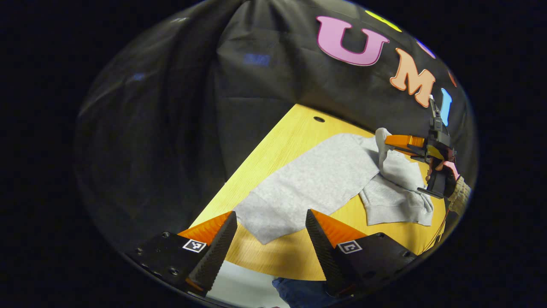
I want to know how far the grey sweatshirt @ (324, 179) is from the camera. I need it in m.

0.273 metres

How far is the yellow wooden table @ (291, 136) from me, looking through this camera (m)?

0.395 metres

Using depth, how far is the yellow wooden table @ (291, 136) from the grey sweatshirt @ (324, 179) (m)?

0.182 metres

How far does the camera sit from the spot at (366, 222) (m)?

0.202 metres

